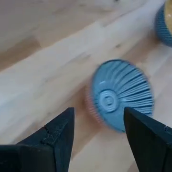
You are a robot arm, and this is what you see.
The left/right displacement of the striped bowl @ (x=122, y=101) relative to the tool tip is 2.4 in to the right.
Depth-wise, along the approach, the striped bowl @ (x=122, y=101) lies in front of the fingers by 7.0 in.
